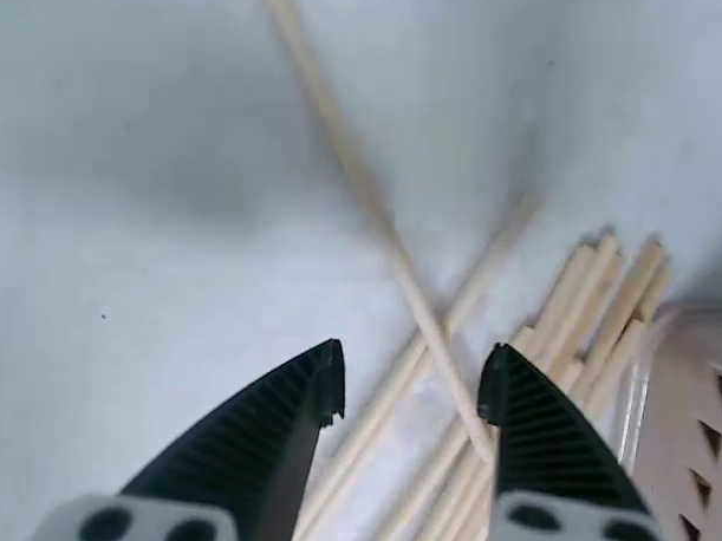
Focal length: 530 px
Input: At what distance from the camera does the chopsticks seen at (568, 327) appear? I need it in metres. Leave out the unit.
Output: 0.174
Input: Depth to the point at (532, 534), please. I need it in metres. Leave out the unit.
Output: 0.070
Input: Looking at this photo, would you say the point at (141, 110) is nearer to the camera than the point at (382, 399)? Answer yes or no.
Output: Yes.
Input: At what distance from the camera does the point at (571, 175) appear? I need it in metres. Leave out the unit.
Output: 0.162
